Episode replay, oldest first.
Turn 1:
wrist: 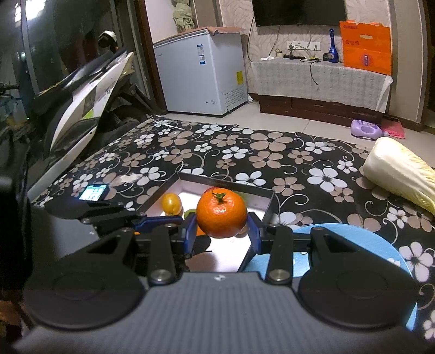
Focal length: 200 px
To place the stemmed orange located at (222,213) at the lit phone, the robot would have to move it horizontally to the left in the image.
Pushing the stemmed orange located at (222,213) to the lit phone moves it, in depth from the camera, farther
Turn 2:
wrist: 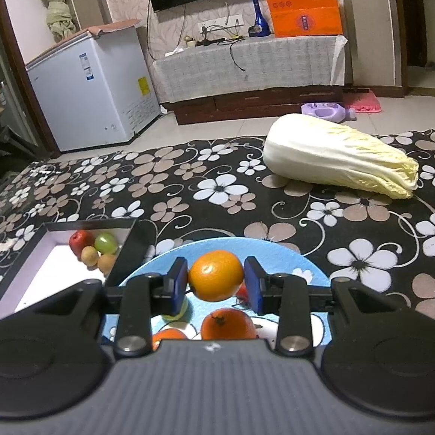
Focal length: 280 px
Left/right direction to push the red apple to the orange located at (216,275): right.
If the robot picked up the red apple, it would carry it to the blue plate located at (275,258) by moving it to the right in the frame.
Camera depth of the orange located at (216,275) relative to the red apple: closer.
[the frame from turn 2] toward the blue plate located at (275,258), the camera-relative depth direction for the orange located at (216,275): farther
